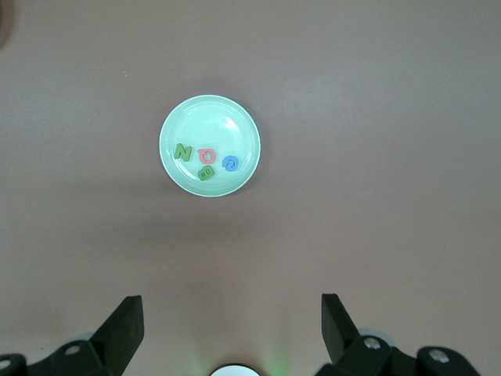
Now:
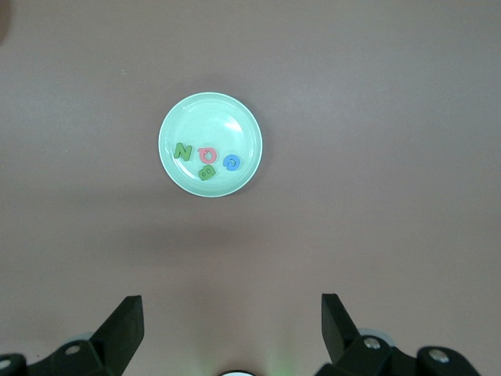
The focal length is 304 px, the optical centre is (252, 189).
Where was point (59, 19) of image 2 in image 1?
[61, 22]
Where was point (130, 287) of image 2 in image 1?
[130, 282]
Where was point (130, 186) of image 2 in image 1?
[131, 185]
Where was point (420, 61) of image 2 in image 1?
[415, 66]
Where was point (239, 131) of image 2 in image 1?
[237, 132]
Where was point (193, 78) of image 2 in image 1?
[193, 81]
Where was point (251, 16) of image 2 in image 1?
[250, 20]
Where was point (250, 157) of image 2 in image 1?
[248, 158]
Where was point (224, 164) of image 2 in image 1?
[223, 165]
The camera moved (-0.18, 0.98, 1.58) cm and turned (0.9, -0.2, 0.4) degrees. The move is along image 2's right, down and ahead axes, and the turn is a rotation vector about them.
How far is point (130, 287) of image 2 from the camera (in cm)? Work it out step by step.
Match in image 1: (130, 282)
Lens distortion: small
Without the rotation = (130, 282) rotated by (-0.9, 0.2, -0.4) degrees = (131, 288)
Shift in x = 131 - 130 = 1 px, too small to triangulate
Estimated depth ≈ 65.6 cm
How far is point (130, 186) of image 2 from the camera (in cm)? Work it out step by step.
Match in image 1: (131, 185)
Lens distortion: small
Without the rotation = (131, 185) rotated by (-0.9, 0.2, -0.4) degrees = (132, 191)
Shift in y = 191 - 186 = 5 px, too small to triangulate
Estimated depth ≈ 62.0 cm
